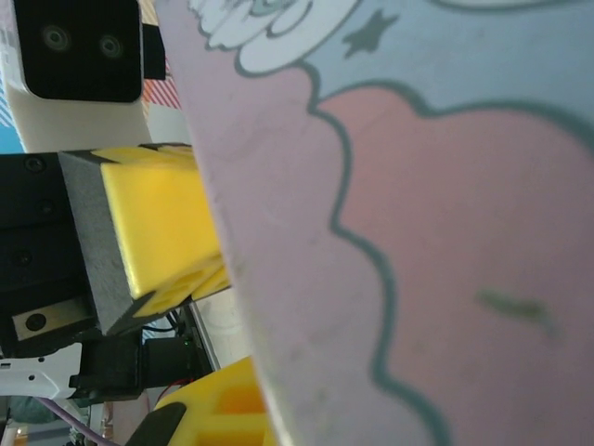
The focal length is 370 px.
<question>What's the camera's distance to the spot at pixel 207,341?</question>
<answer>I'd estimate 18.3 inches.</answer>
<question>Tell me whether the spot at pixel 130,360 is closer to the camera than the spot at pixel 34,126. Answer yes or no.</question>
<answer>no</answer>
<question>Give me the depth of the spot at pixel 184,334.</question>
<answer>That's 20.2 inches.</answer>
<question>The spot at pixel 195,329: less than 31 inches from camera? Answer yes or no.</question>
<answer>yes</answer>
<question>Guess how far the spot at pixel 83,389 is from the lens.</question>
<answer>About 15.6 inches.</answer>
<question>The spot at pixel 91,277 — depth?</question>
<answer>I'd say 4.3 inches.</answer>
<question>Checking: how far is the spot at pixel 83,389 from the spot at pixel 207,341?</question>
<answer>Close to 5.6 inches.</answer>
